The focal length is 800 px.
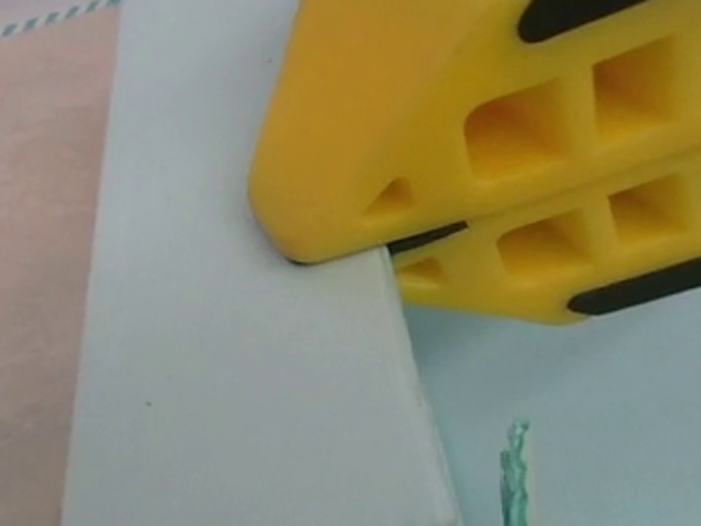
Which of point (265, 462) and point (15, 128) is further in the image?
point (15, 128)

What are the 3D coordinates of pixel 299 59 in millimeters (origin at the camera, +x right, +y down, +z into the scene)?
(-6, -23, 93)

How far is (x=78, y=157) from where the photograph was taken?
1.029 ft

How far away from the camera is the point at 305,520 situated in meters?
0.069

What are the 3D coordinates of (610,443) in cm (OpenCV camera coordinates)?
(6.8, 4.7, 20.6)

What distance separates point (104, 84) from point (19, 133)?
0.166ft

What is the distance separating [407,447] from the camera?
0.235 ft

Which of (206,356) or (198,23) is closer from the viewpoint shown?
(206,356)

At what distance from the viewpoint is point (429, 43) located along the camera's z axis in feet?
0.252

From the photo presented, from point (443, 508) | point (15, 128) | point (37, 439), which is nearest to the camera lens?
point (443, 508)

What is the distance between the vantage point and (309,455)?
0.074 m

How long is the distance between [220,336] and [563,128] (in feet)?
0.138

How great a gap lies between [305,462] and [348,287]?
0.021 metres

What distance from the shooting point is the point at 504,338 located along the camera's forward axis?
0.236m

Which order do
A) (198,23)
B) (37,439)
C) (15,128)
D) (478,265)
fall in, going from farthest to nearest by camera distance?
(15,128), (37,439), (198,23), (478,265)

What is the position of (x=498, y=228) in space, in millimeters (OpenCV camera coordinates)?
(17, -4, 92)

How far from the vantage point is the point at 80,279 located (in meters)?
0.256

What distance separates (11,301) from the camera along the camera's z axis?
9.74 inches

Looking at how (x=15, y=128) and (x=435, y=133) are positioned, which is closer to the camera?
(x=435, y=133)

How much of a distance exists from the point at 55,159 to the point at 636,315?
8.67 inches

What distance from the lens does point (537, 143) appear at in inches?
3.41

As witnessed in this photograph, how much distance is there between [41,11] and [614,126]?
0.424 meters

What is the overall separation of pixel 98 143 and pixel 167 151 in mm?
223
